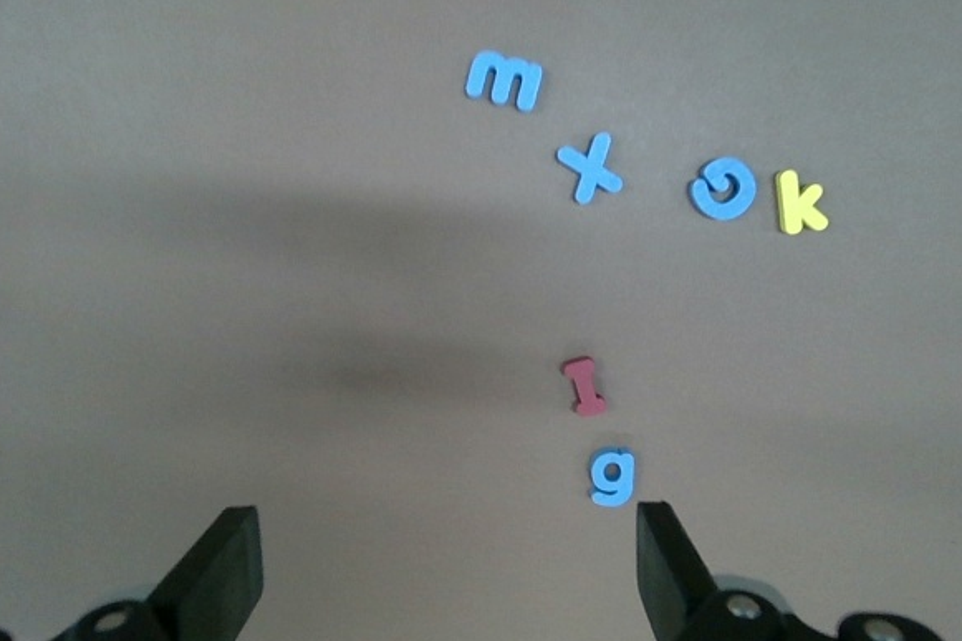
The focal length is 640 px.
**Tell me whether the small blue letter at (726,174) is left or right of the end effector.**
To center on the small blue letter at (726,174), the arm must translate right.

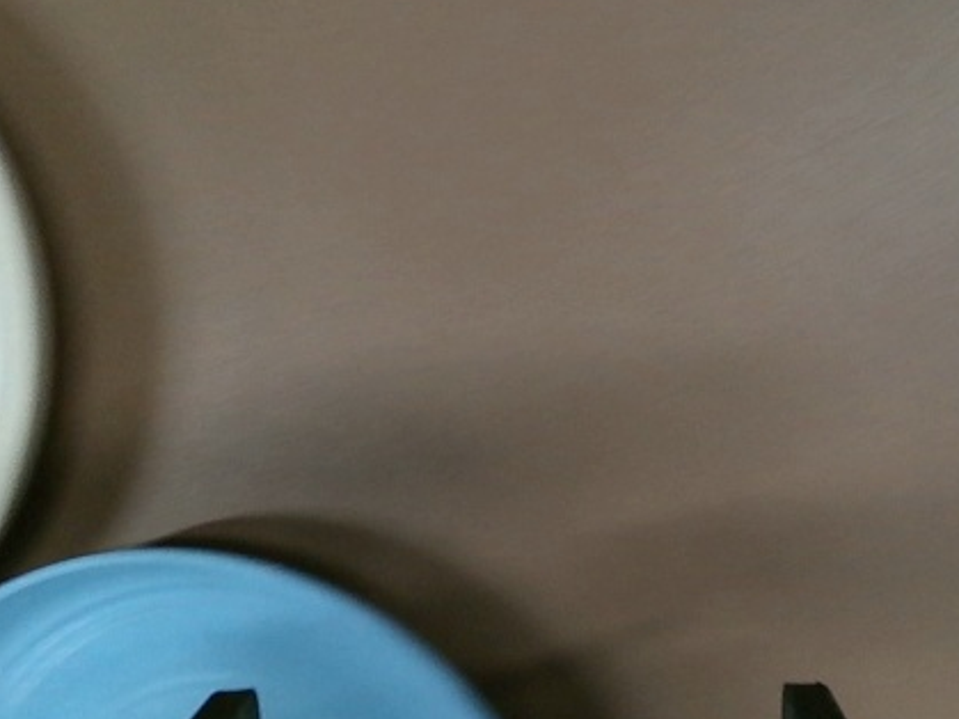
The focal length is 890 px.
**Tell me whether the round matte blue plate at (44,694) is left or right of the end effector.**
To center on the round matte blue plate at (44,694), the arm must translate left.

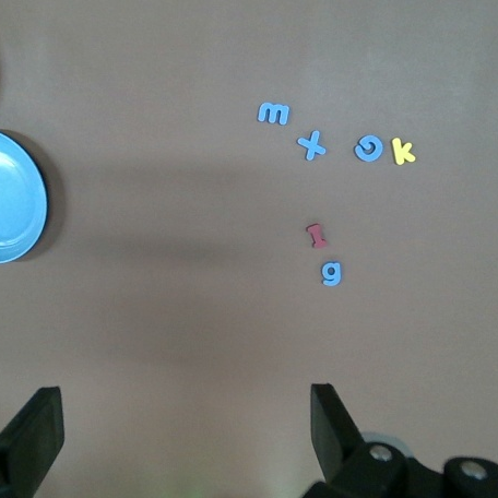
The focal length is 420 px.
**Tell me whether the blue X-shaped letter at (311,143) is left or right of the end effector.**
To center on the blue X-shaped letter at (311,143), the arm must translate right.

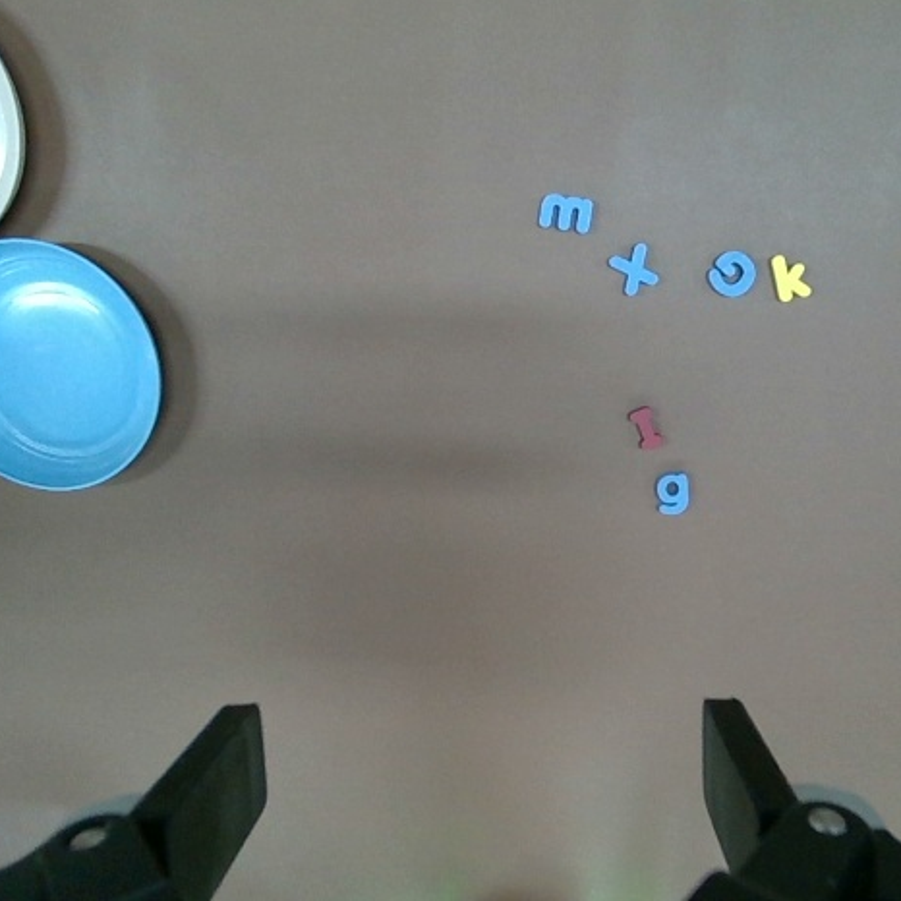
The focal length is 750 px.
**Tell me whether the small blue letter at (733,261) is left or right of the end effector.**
To center on the small blue letter at (733,261), the arm must translate right.

